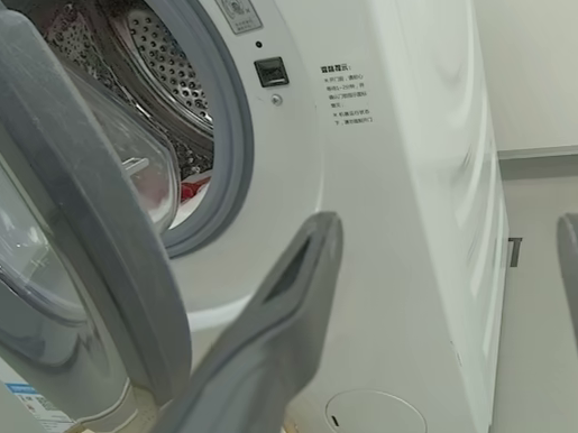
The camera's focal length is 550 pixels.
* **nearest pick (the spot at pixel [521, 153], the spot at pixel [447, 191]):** spot at pixel [447, 191]
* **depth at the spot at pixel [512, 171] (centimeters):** 110.3
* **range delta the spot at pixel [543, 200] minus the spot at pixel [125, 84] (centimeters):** 15.9
